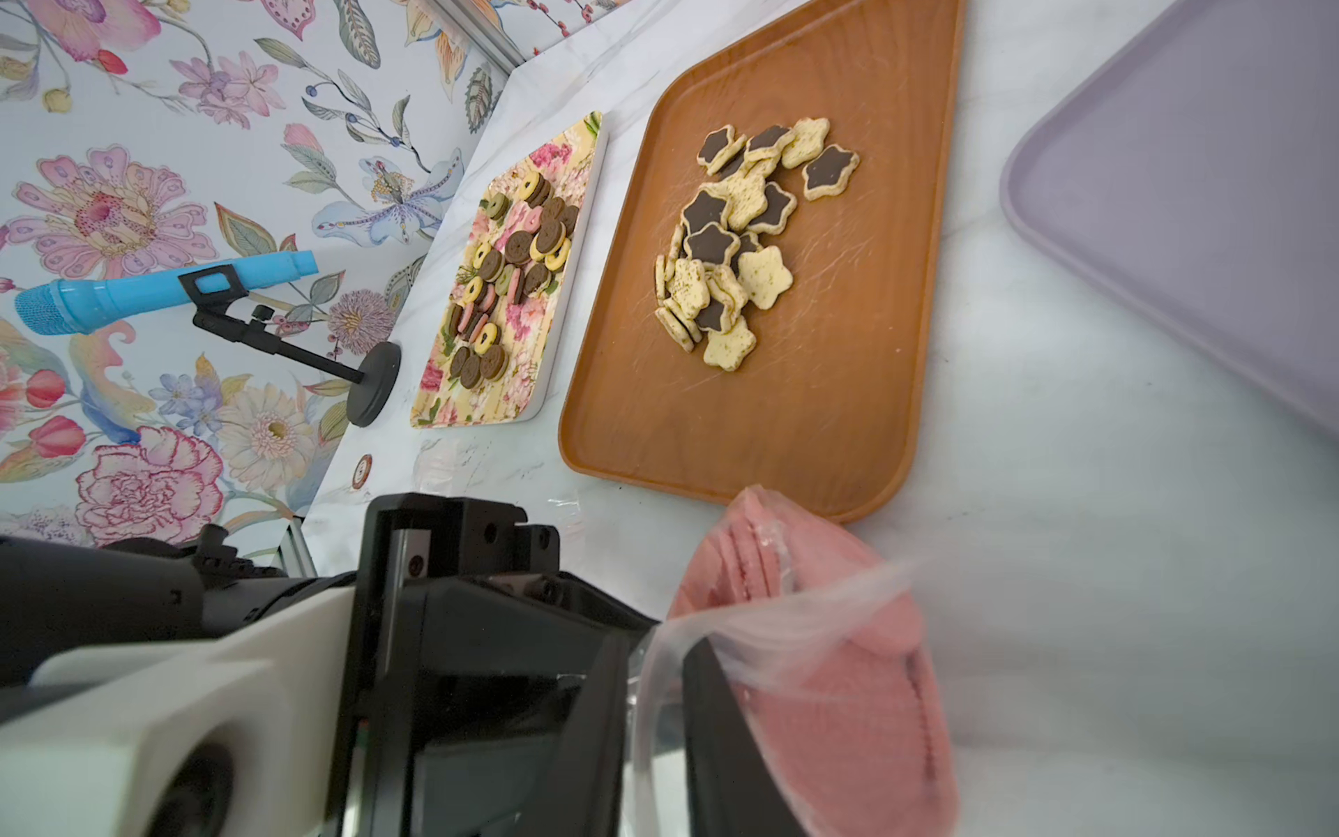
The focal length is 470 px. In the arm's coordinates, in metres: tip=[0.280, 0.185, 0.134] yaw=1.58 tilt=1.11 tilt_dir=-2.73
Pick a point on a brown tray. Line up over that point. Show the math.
Brown tray: at (802, 423)
Going straight down, the gripper lands at: (851, 674)
Offset right in the picture ~ -0.002 m
Offset up in the picture ~ 0.099 m
Picture right, in the arm's axes = (cos(yaw), sin(yaw)) = (cos(1.58), sin(1.58)) = (-0.009, 1.000)
Picture up, in the arm's axes = (-sin(yaw), cos(yaw)) = (-1.000, -0.009)
Move = offset right * picture right + offset up * picture up = -0.002 * (-0.009, 1.000) + 0.099 * (-1.000, -0.009) = (-0.099, -0.003) m
Target = tip + move = (0.280, 0.185) + (-0.099, -0.003) = (0.181, 0.182) m
Distance to move = sqrt((-0.099)**2 + (-0.003)**2) = 0.099 m
Lined up already (within 0.02 m)? 0.099 >= 0.02, so no
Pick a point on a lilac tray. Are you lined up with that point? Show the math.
Lilac tray: at (1174, 181)
Going straight down, the gripper lands at: (851, 674)
Offset right in the picture ~ 0.141 m
Offset up in the picture ~ 0.142 m
Picture right, in the arm's axes = (cos(yaw), sin(yaw)) = (cos(1.58), sin(1.58)) = (-0.009, 1.000)
Picture up, in the arm's axes = (-sin(yaw), cos(yaw)) = (-1.000, -0.009)
Move = offset right * picture right + offset up * picture up = 0.141 * (-0.009, 1.000) + 0.142 * (-1.000, -0.009) = (-0.143, 0.140) m
Target = tip + move = (0.280, 0.185) + (-0.143, 0.140) = (0.137, 0.325) m
Distance to move = sqrt((-0.143)**2 + 0.140**2) = 0.200 m
Lined up (within 0.02 m)? 0.200 >= 0.02, so no
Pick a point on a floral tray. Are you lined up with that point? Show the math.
Floral tray: at (509, 399)
Going straight down, the gripper lands at: (851, 674)
Offset right in the picture ~ -0.249 m
Offset up in the picture ~ 0.191 m
Picture right, in the arm's axes = (cos(yaw), sin(yaw)) = (cos(1.58), sin(1.58)) = (-0.009, 1.000)
Picture up, in the arm's axes = (-sin(yaw), cos(yaw)) = (-1.000, -0.009)
Move = offset right * picture right + offset up * picture up = -0.249 * (-0.009, 1.000) + 0.191 * (-1.000, -0.009) = (-0.189, -0.251) m
Target = tip + move = (0.280, 0.185) + (-0.189, -0.251) = (0.091, -0.066) m
Distance to move = sqrt((-0.189)**2 + (-0.251)**2) = 0.314 m
Lined up (within 0.02 m)? 0.314 >= 0.02, so no
